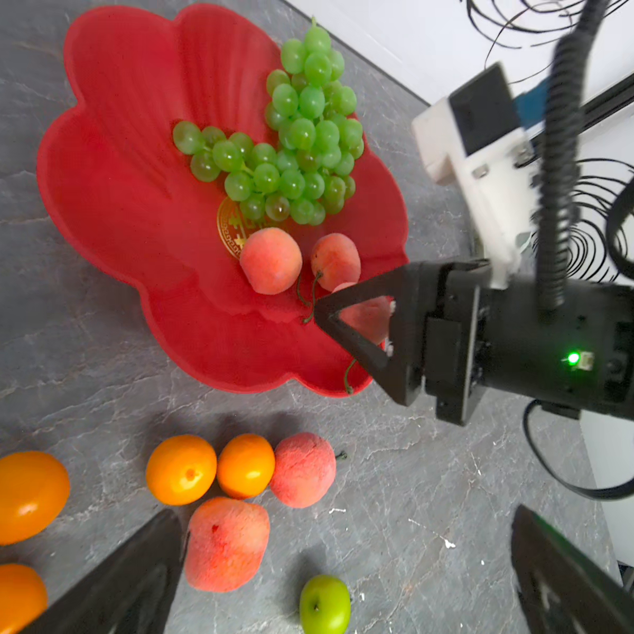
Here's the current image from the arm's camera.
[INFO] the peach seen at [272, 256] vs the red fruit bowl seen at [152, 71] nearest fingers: the peach
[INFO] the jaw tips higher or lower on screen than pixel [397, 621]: higher
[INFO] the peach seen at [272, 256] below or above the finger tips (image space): above
